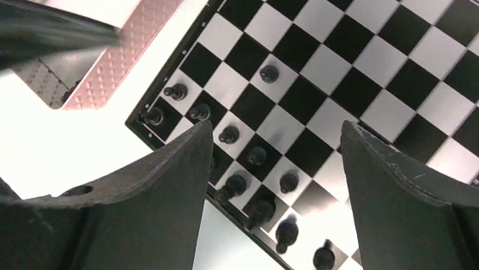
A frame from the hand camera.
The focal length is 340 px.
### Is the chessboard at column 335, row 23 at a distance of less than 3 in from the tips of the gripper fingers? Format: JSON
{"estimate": false}

